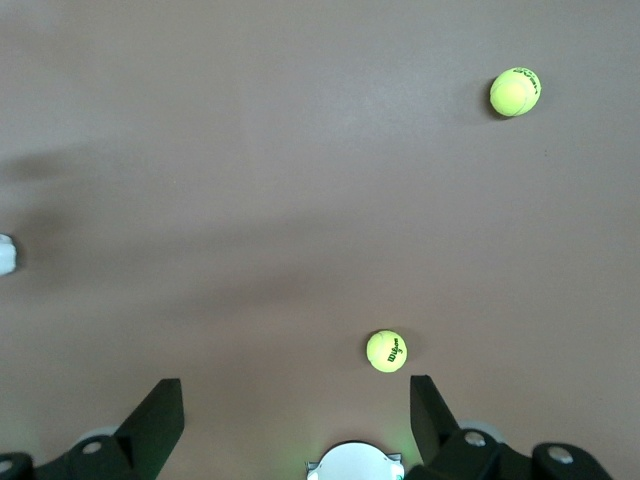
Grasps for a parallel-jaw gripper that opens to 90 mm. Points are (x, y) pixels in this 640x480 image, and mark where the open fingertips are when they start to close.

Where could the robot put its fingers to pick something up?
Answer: [[506, 63], [518, 121]]

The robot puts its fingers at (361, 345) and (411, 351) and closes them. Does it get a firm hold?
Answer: Yes

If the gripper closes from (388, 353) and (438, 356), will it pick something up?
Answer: No

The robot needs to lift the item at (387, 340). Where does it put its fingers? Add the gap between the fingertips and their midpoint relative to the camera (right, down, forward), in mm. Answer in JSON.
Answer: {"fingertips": [[362, 354], [410, 343]], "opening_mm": 86, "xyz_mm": [110, 185, 667]}

